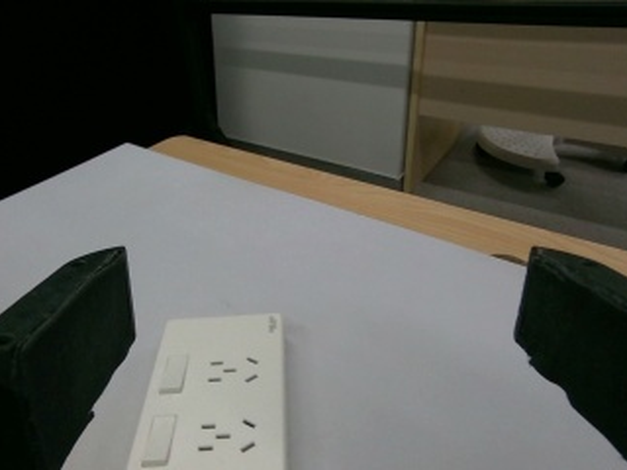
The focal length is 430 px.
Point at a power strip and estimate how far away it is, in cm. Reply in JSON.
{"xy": [212, 422], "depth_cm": 24.0}
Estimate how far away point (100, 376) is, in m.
0.08
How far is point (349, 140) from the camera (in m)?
1.66
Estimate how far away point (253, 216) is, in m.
0.46
